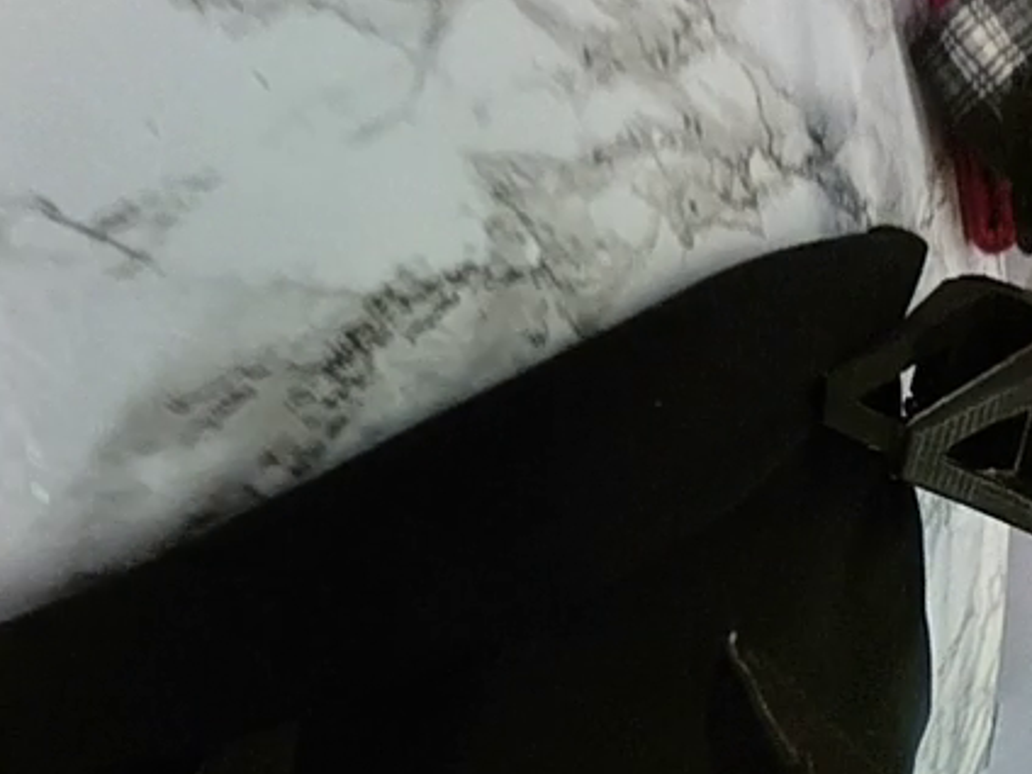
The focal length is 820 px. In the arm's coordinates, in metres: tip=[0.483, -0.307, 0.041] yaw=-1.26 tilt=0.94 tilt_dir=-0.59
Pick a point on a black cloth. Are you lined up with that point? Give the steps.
Black cloth: pixel (551, 548)
Going straight down, the gripper lands at: (372, 645)
Gap right in the picture ≈ 0.042 m
Gap up in the picture ≈ 0.006 m
Picture right, in the arm's axes = (cos(yaw), sin(yaw)) = (cos(-1.26), sin(-1.26)) = (0.306, -0.952)
Picture up, in the arm's axes = (-sin(yaw), cos(yaw)) = (0.952, 0.306)
Move = gap right × picture right + gap up × picture up = 0.042 × (0.306, -0.952) + 0.006 × (0.952, 0.306) = (0.019, -0.038) m
Goal = tip + move = (0.483, -0.307) + (0.019, -0.038) = (0.502, -0.345) m
Length of the move = √(0.019² + (-0.038)²) = 0.042 m
Lined up (within 0.02 m)? 0.042 ≥ 0.02, so no
